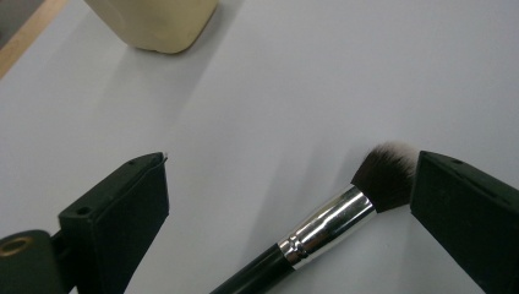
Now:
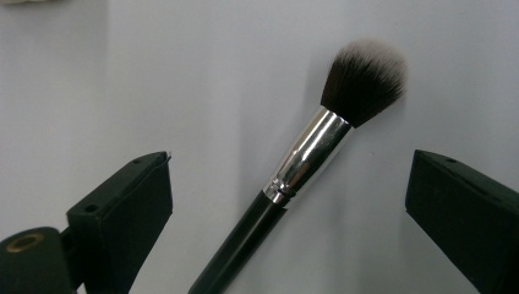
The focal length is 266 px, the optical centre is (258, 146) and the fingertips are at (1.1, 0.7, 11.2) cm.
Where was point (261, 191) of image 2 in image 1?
[275, 244]
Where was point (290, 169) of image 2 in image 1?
[309, 230]
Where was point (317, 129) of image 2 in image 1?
[343, 201]
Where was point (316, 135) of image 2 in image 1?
[340, 205]
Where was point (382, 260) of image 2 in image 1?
out of view
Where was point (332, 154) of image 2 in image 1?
[351, 230]
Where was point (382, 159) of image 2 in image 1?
[397, 256]
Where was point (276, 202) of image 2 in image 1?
[286, 257]
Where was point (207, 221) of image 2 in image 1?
[211, 262]
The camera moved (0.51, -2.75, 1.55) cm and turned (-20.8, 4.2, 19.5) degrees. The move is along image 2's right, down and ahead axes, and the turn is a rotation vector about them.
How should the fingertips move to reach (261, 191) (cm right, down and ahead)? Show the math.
In image 1: (275, 244)
Lens distortion: small
Corrected for the turn = (275, 244) rotated by (20.8, -4.2, -19.5) degrees = (269, 138)
Shift in y = 138 - 191 = -53 px
Pixels from centre = 138 - 146 = -8 px
Depth = (focal length × move down - pixels from centre × move ahead) / shift = (266 × (-2.75) - (-8) × 1.55) / (-53) = (-731.5 - (-12.4)) / (-53) = -719.1 / (-53) = 13.6 cm
Right of the camera = (x - centre x) × depth / focal length = (261 - 258) × 13.6 / 266 = 0.2 cm
Down from the camera = (y - centre y) × depth / focal length = (191 - 146) × 13.6 / 266 = 2.3 cm
From the fingertips = (right, down, depth) - fingertips = (0.2, 2.3, 13.6) - (1.1, 0.7, 11.2) = (-0.9, 1.6, 2.4) cm
Between the fingers? no
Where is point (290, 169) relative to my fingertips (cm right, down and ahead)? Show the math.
In image 1: (309, 230)
Lens distortion: small
Corrected for the turn = (309, 230) rotated by (20.8, -4.2, -19.5) degrees = (296, 115)
Shift in y = 115 - 169 = -54 px
Pixels from centre = 115 - 146 = -31 px
Depth = (focal length × move down - pixels from centre × move ahead) / shift = (266 × (-2.75) - (-31) × 1.55) / (-54) = (-731.5 - (-48.05)) / (-54) = -683.45 / (-54) = 12.7 cm
Right of the camera = (x - centre x) × depth / focal length = (290 - 258) × 12.7 / 266 = 1.5 cm
Down from the camera = (y - centre y) × depth / focal length = (169 - 146) × 12.7 / 266 = 1.1 cm
From the fingertips = (right, down, depth) - fingertips = (1.5, 1.1, 12.7) - (1.1, 0.7, 11.2) = (0.4, 0.4, 1.5) cm
Between the fingers? maybe
